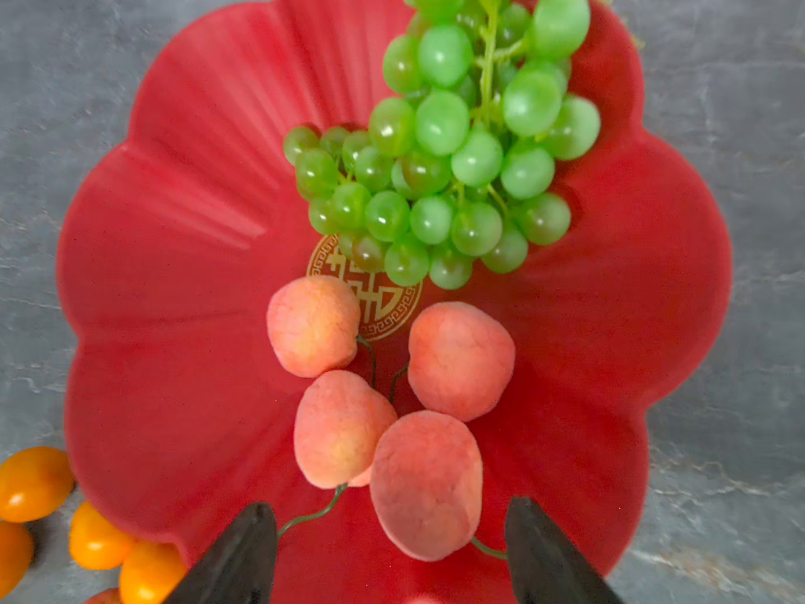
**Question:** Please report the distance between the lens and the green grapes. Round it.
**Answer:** 5 inches

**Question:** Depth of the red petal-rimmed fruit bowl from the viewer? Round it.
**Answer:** 7 inches

